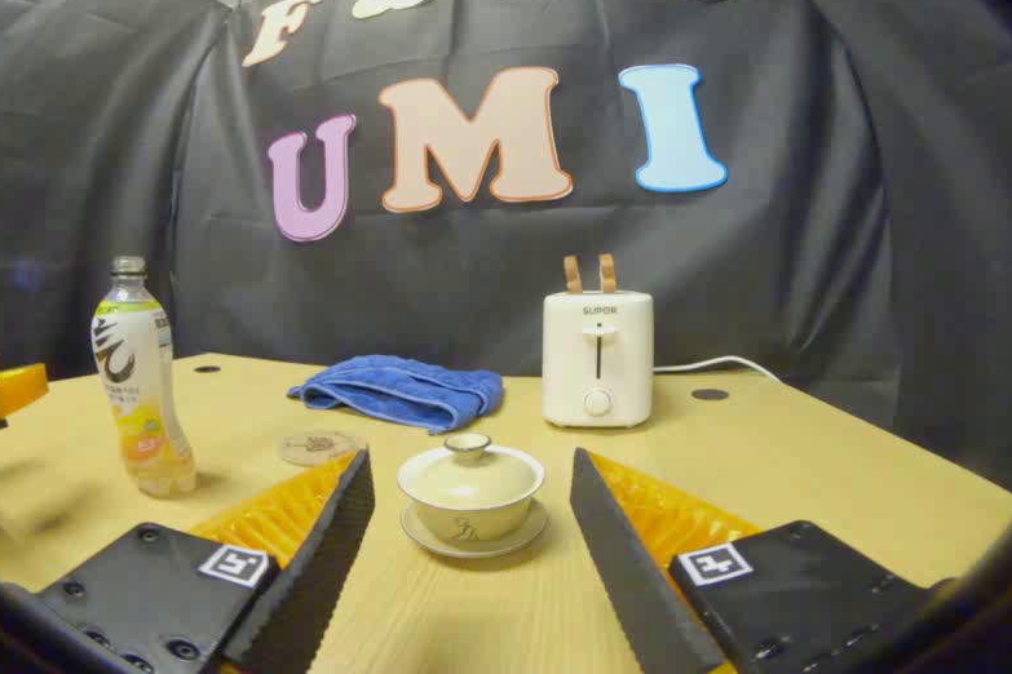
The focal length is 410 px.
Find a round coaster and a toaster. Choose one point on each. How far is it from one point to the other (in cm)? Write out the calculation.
Round coaster: pixel (318, 447), depth ≈ 39.9 cm
Toaster: pixel (596, 359), depth ≈ 46.5 cm
Difference across the image ≈ 32.8 cm
Depth difference = 46.5 - 39.9 = 6.6 cm
Distance = sqrt(difference across the image^2 + depth difference^2) = sqrt(32.8^2 + 6.6^2) = 33.5 cm
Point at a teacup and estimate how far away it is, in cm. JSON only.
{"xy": [471, 495], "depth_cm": 21.6}
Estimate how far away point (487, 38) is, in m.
0.83
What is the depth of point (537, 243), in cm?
80.8
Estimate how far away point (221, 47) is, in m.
1.02
